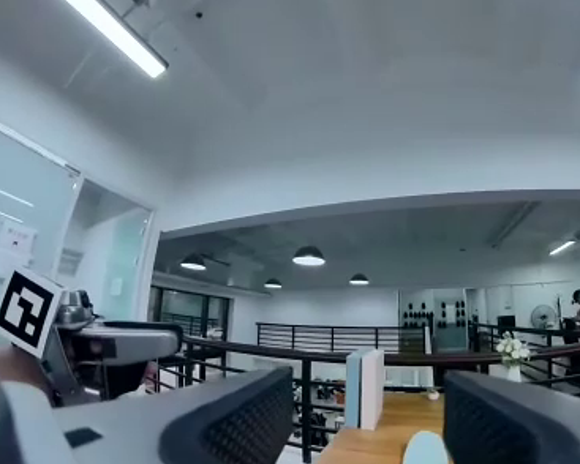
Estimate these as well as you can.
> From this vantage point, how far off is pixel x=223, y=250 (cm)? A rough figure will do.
Roughly 602 cm
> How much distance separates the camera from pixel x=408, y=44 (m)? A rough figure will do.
Roughly 1.78 m
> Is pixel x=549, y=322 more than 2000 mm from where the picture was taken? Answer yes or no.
Yes
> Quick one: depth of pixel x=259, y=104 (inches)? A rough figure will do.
Roughly 109 in
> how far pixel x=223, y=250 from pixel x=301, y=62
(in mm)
Roughly 4655 mm
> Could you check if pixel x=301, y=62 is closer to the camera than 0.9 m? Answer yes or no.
No
